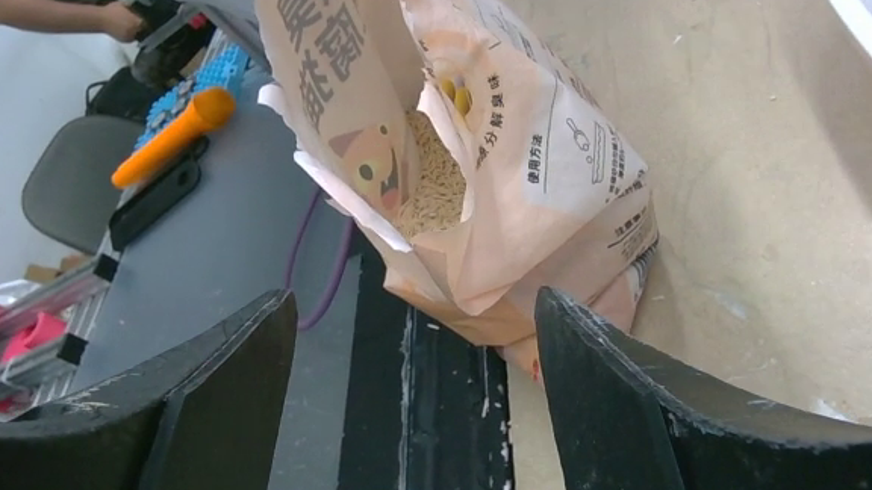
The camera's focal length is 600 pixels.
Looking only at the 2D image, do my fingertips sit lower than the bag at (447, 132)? yes
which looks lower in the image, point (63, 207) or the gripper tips the gripper tips
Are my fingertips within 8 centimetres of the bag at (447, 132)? yes
